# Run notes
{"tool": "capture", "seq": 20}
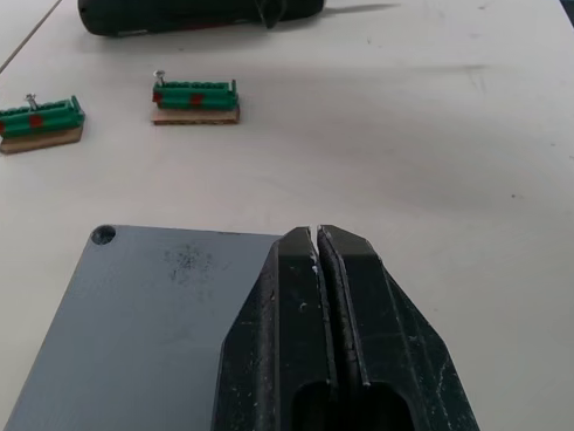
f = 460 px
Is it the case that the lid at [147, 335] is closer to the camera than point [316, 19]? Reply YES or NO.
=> YES
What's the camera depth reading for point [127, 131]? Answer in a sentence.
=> It's 25.5 cm away.
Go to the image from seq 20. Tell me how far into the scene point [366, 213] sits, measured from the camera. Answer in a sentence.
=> I'd say 21.7 cm.
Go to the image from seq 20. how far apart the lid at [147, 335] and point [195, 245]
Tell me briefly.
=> Looks like 3.1 cm.
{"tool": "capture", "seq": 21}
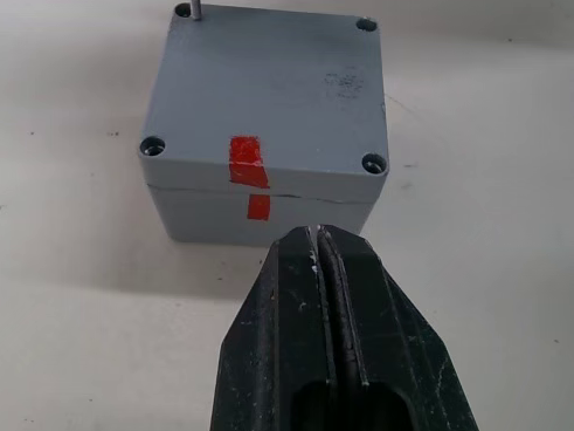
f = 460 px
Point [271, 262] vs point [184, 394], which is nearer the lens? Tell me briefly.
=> Should be point [271, 262].
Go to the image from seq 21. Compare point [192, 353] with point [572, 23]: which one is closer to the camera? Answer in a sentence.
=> Point [192, 353] is in front.
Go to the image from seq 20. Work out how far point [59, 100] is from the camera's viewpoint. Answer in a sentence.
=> Point [59, 100] sits about 27.2 cm away.
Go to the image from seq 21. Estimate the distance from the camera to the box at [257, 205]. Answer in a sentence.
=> I'd estimate 14.7 cm.
